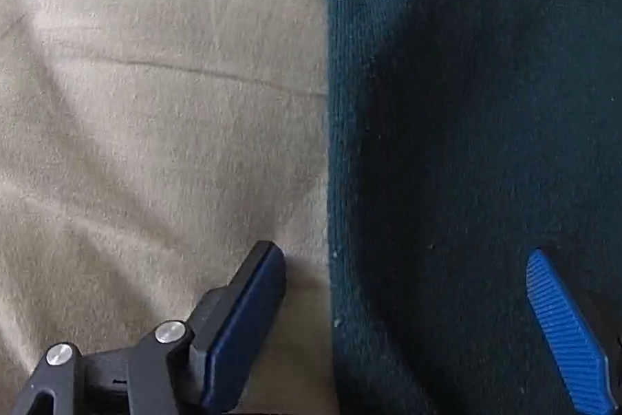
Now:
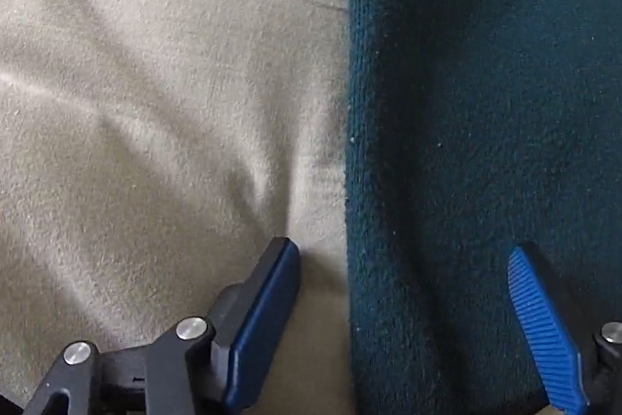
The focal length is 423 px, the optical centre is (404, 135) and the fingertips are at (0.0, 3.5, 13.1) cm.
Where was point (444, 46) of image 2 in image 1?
[440, 131]
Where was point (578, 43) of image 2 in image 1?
[595, 108]
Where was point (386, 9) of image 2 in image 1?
[368, 96]
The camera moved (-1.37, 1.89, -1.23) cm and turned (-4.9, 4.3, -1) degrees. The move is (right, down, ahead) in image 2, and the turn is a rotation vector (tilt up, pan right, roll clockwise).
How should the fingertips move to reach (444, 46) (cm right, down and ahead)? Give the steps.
Same point in image 1: (440, 131)
Lens distortion: small
Without the rotation = (440, 131) rotated by (4.9, -4.3, 1) degrees = (409, 95)
Disparity in y = 95 - 46 = 49 px
Pixels from centre = 95 - 135 = -40 px
Depth = (focal length * move down - pixels from centre * move ahead) / disparity = (423 * 1.89 - (-40) * (-1.23)) / 49 = (799.47 - 49.2) / 49 = 750.27 / 49 = 15.3 cm
Right of the camera = (x - centre x) * depth / focal length = (444 - 404) * 15.3 / 423 = 1.4 cm
Down from the camera = (y - centre y) * depth / focal length = (46 - 135) * 15.3 / 423 = -3.2 cm
Offset = (right, down, depth) - fingertips = (1.4, -3.2, 15.3) - (0.0, 3.5, 13.1) = (1.4, -6.7, 2.2) cm
Would closing now pinch that exact spot? no
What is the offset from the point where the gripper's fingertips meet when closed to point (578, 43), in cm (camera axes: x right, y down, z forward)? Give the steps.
Same point in image 1: (595, 108)
Lens distortion: too large to triangulate
Estimated depth ~ 19.2 cm
Right of the camera ~ 8.6 cm
Down from the camera ~ -4.6 cm
Offset = (right, down, depth) - fingertips = (8.6, -4.6, 19.2) - (0.0, 3.5, 13.1) = (8.6, -8.1, 6.1) cm
Would closing now pinch that exact spot? no
